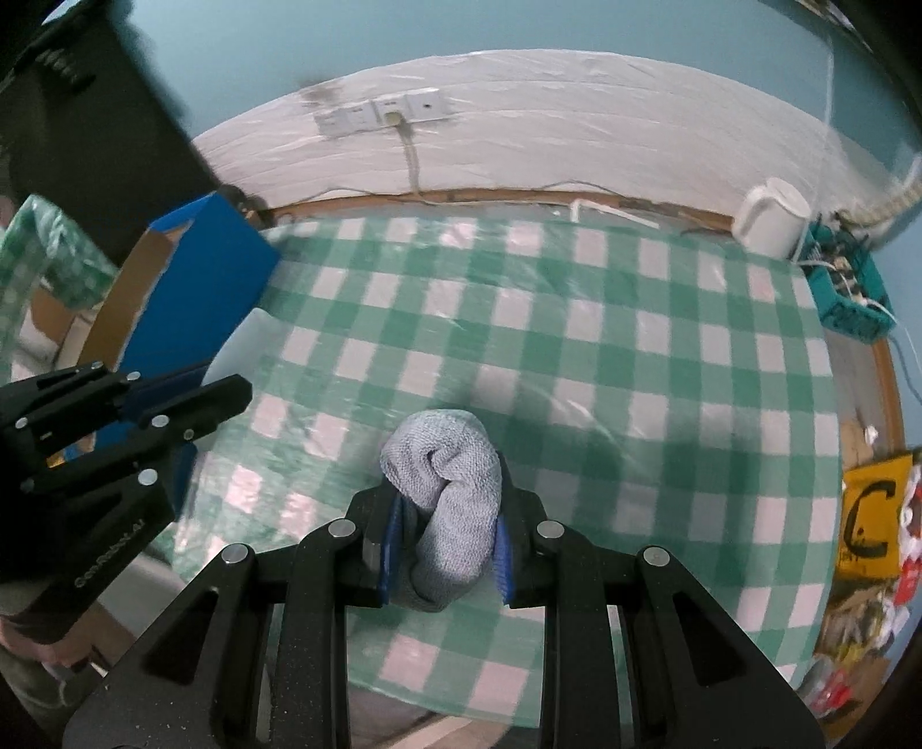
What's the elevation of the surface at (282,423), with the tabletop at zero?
1.7 centimeters
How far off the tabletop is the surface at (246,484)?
2.3 centimeters
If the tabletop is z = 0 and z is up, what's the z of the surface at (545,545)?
16.9 centimeters
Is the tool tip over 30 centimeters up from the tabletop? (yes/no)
No
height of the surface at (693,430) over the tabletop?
0.0 centimeters
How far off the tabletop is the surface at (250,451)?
2.2 centimeters
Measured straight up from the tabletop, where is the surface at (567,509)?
0.0 centimeters
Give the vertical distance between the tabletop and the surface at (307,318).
1.6 centimeters
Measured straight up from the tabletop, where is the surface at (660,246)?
1.6 centimeters
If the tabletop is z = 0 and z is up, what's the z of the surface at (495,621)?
1.5 centimeters
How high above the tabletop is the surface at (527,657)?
2.2 centimeters
